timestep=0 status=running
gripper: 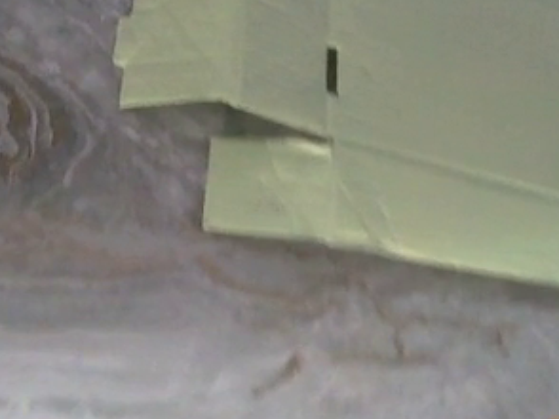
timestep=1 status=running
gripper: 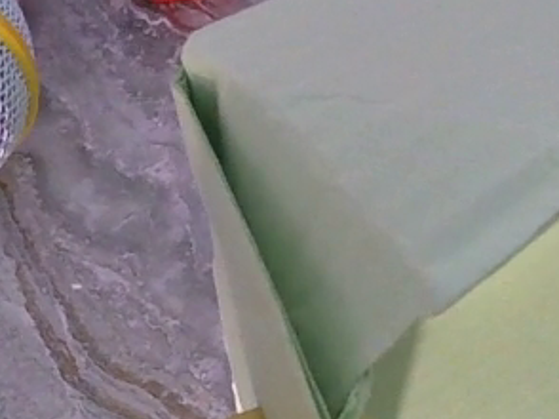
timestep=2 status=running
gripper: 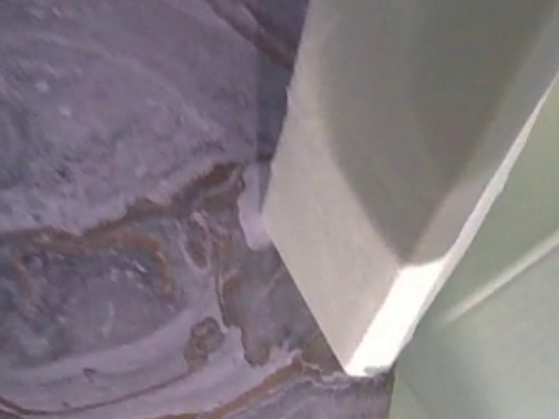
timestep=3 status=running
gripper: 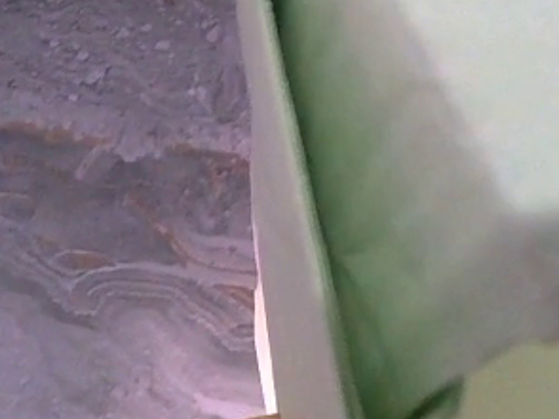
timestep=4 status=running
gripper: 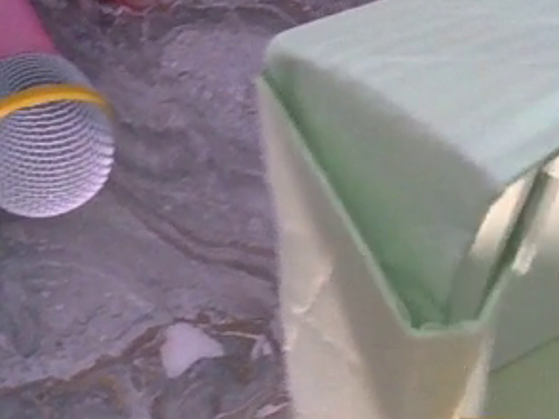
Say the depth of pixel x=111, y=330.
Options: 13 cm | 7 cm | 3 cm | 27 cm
27 cm
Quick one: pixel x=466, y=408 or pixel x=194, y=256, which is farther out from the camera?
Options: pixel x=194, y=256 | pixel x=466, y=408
pixel x=194, y=256
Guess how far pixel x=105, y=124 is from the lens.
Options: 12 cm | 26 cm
26 cm
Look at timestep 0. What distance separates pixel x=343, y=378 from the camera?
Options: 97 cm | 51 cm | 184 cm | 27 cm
27 cm
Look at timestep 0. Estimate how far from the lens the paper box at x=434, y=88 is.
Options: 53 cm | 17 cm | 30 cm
30 cm
